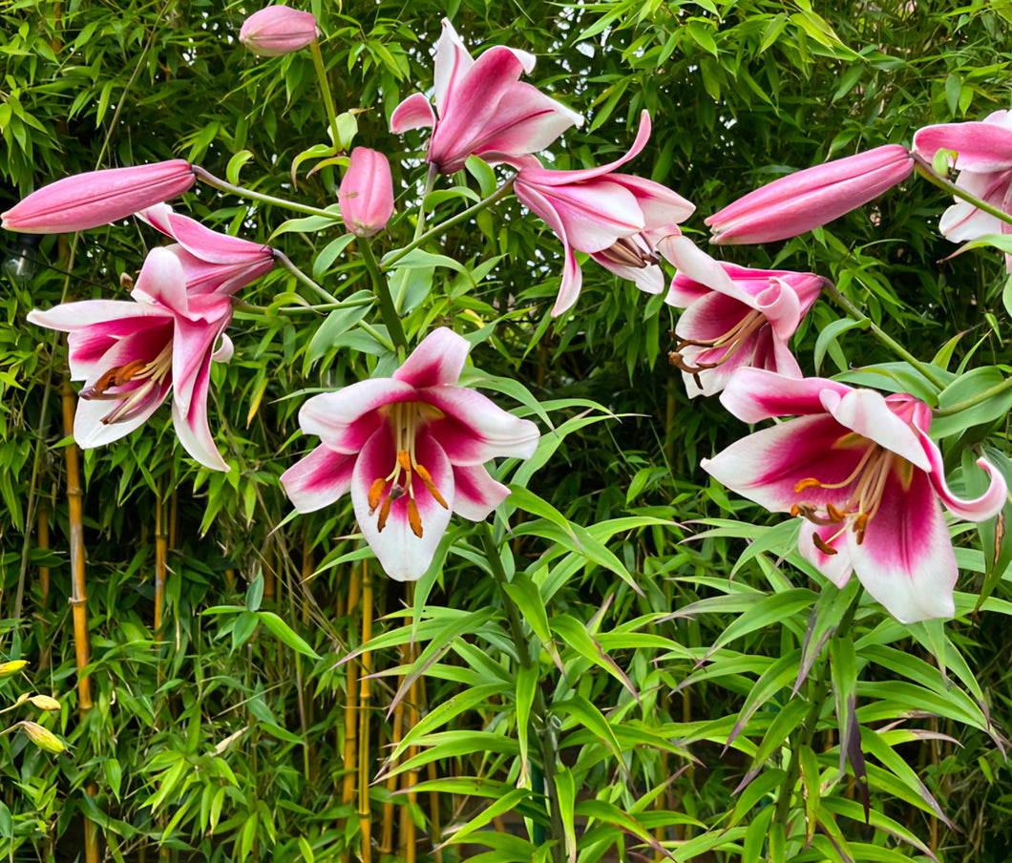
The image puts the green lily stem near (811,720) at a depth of 120.6cm.
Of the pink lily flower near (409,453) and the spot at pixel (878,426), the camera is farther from the pink lily flower near (409,453).
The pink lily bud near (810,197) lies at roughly 97.0cm from the camera.
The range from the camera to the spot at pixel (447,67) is 106.2cm.
